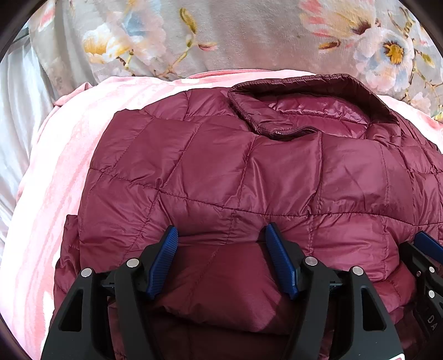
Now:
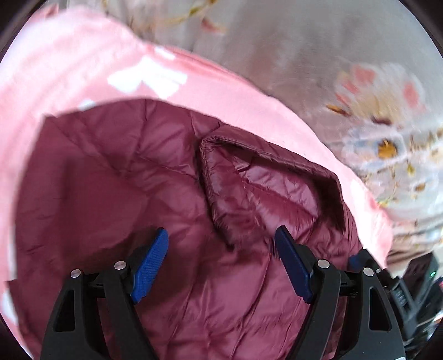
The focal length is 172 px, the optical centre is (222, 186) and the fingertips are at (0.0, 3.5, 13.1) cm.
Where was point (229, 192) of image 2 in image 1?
[261, 111]
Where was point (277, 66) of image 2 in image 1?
[263, 44]
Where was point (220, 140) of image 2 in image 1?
[239, 87]
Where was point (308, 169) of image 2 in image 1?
[318, 78]
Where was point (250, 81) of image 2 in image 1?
[259, 68]
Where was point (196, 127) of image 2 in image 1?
[224, 92]
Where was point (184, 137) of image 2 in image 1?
[217, 97]
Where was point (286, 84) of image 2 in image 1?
[281, 53]
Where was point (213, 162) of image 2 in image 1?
[240, 99]
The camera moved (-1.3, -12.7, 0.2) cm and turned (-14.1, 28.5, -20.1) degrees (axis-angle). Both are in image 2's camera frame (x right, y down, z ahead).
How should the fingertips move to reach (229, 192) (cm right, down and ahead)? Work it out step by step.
Match in image 1: (261, 111)
Lens distortion: small
With the camera's turn undone = (261, 111) rotated by (14.1, -28.5, 20.1) degrees = (209, 62)
Shift in y = 62 - 192 = -130 px
Pixels from centre = 62 - 186 = -124 px
Depth = (focal length * move down - pixels from centre * move ahead) / shift = (172 * (-12.7) - (-124) * 0.2) / (-130) = (-2184.4 - (-24.8)) / (-130) = -2159.6 / (-130) = 16.6 cm
Right of the camera = (x - centre x) * depth / focal length = (229 - 222) * 16.6 / 172 = 0.7 cm
Down from the camera = (y - centre y) * depth / focal length = (192 - 186) * 16.6 / 172 = 0.6 cm
Offset = (right, down, depth) - fingertips = (0.7, 0.6, 16.6) - (0.0, 3.5, 13.1) = (0.7, -2.9, 3.5) cm
Would closing now pinch that exact spot? no
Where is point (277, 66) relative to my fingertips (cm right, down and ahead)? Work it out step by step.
Match in image 1: (263, 44)
Lens distortion: too large to triangulate
Depth by eye ≈ 21.1 cm
Right of the camera ≈ 8.6 cm
Down from the camera ≈ -18.8 cm
Offset = (right, down, depth) - fingertips = (8.6, -18.8, 21.1) - (0.0, 3.5, 13.1) = (8.6, -22.3, 8.0) cm
Would closing now pinch that exact spot? no
